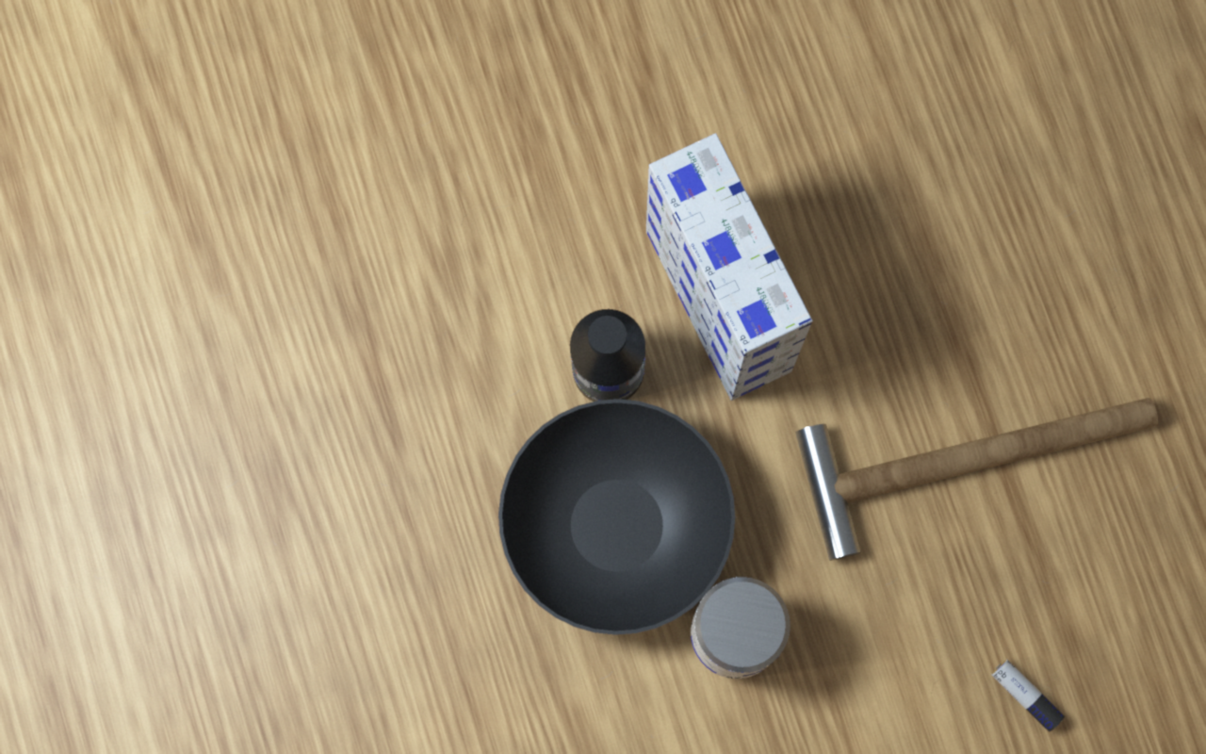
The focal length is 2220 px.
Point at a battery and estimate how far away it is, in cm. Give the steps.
Pixel: (1028, 696)
Endpoints: (998, 665), (1057, 724)
Size in the image = √((1057 − 998)² + (724 − 665)²) = 83 px
Actual size ≈ 6.7 cm
Depth = focal length × actual size / size in the image = 2220 × 6.7 / 83 = 179.2 cm
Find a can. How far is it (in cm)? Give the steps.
Pixel: (740, 628)
Endpoints: (703, 664), (776, 591)
Size in the image = √((776 − 703)² + (664 − 591)²) = 103 px
Actual size ≈ 8.0 cm
Depth = focal length × actual size / size in the image = 2220 × 8.0 / 103 = 172.4 cm
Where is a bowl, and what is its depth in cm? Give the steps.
Pixel: (616, 516)
Endpoints: (533, 599), (699, 433)
Size in the image = √((699 − 533)² + (599 − 433)²) = 235 px
Actual size ≈ 18.9 cm
Depth = focal length × actual size / size in the image = 2220 × 18.9 / 235 = 178.5 cm
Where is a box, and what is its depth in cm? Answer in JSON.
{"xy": [725, 267], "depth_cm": 167.1}
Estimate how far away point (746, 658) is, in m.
1.718
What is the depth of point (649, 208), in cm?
180.1
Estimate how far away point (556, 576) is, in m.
1.822
